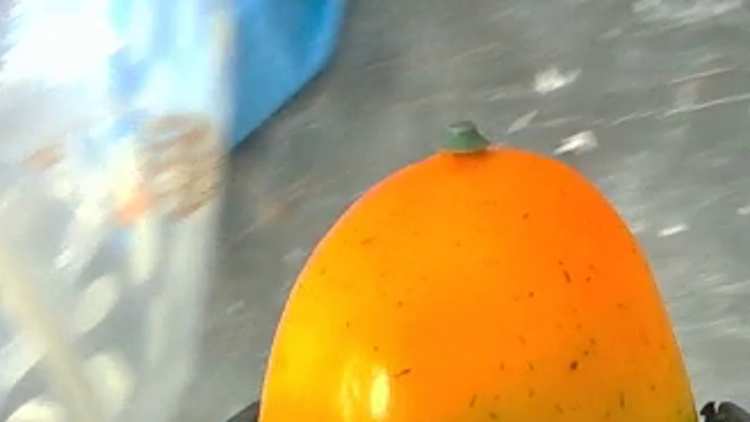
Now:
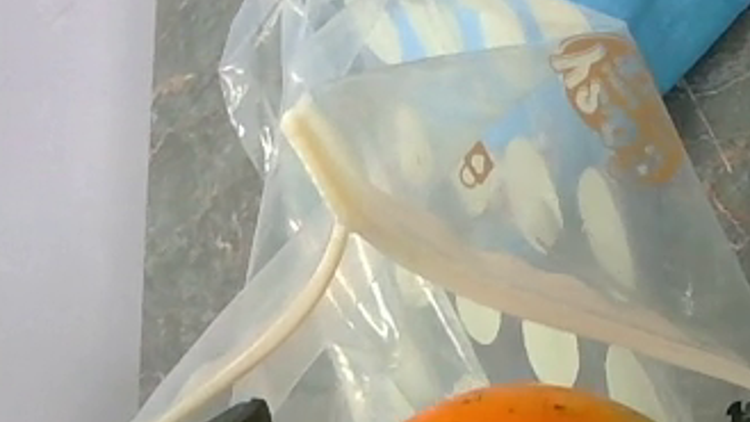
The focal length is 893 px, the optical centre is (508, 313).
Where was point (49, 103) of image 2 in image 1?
out of view
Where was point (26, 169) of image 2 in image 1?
out of view
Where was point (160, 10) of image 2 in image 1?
out of view
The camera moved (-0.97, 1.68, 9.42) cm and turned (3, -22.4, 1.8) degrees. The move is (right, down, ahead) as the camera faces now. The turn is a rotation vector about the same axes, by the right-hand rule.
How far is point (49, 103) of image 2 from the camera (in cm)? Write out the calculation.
Same point in image 1: out of view, so can't triangulate
Estimated depth ≈ 65.8 cm
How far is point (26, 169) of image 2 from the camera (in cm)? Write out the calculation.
Same point in image 1: out of view, so can't triangulate
Estimated depth ≈ 65.7 cm
